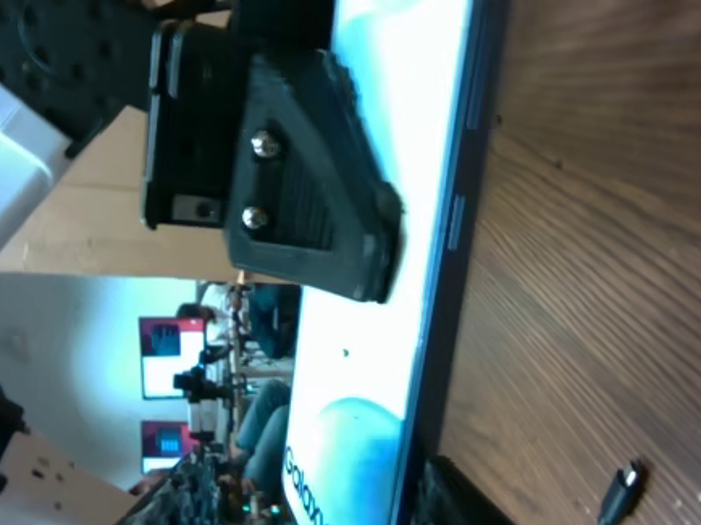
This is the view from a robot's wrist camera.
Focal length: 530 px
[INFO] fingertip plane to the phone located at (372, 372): 0.02 meters
